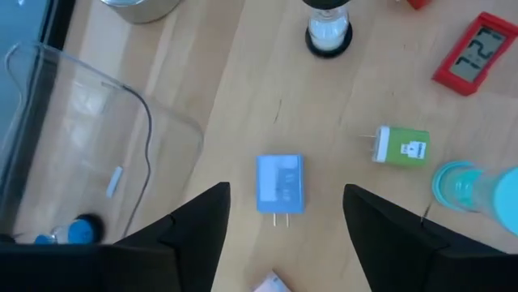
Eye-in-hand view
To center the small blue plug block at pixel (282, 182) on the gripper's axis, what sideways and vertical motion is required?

Aligning the claw with the small blue plug block at pixel (282, 182) in the gripper's frame takes 0.9 cm right and 5.9 cm down.

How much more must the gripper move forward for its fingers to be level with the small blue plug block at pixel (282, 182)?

The small blue plug block at pixel (282, 182) is 12.5 cm ahead.

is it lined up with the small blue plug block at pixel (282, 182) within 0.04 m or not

No.

